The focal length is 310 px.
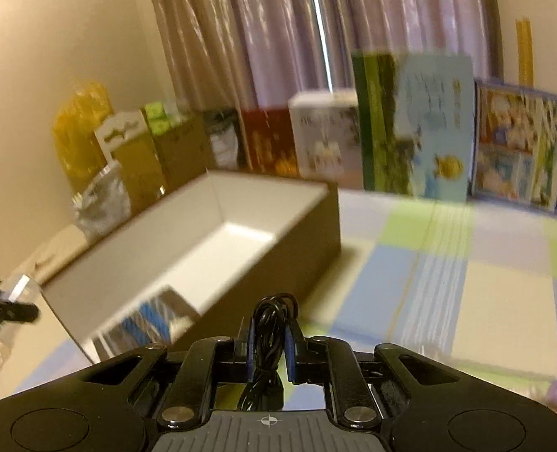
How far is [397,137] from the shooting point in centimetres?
49.3

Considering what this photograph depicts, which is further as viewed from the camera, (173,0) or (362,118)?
(173,0)

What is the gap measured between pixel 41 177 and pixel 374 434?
1.749 metres

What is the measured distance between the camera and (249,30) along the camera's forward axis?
135.8cm

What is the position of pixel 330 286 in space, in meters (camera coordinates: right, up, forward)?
(0.068, -0.078, 0.398)

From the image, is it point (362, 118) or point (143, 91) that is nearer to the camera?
point (362, 118)

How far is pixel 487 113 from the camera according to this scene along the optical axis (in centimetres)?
42.2

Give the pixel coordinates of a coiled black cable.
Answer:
(269, 336)

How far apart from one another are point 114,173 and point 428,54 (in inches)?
42.43

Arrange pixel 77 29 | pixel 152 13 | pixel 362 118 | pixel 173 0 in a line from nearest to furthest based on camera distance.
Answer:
pixel 362 118 → pixel 77 29 → pixel 173 0 → pixel 152 13

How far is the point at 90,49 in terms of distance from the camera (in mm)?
1293

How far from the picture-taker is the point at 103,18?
1288 millimetres

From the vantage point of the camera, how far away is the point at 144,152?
1.108m

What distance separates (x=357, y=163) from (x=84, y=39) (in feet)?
5.465

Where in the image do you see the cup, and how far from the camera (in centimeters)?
[16, 296], 20.4 centimeters

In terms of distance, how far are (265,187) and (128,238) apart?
216 mm

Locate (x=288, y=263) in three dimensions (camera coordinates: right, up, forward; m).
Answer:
(0.010, -0.039, 0.322)

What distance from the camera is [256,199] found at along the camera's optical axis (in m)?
0.490

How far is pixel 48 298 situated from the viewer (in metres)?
0.311

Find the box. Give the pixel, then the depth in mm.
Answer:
(311,249), 362 mm
